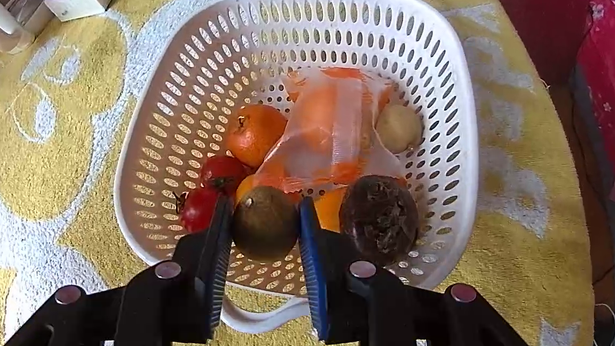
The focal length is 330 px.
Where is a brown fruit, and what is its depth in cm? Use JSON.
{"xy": [264, 223], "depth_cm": 10.9}
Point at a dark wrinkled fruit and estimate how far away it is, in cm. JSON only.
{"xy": [380, 219], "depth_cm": 12.9}
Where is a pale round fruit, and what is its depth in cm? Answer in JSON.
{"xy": [399, 129], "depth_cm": 16.5}
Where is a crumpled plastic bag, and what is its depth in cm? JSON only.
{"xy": [328, 128], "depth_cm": 16.2}
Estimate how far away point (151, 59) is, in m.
0.283
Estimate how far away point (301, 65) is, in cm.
22.2
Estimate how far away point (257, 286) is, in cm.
12.2
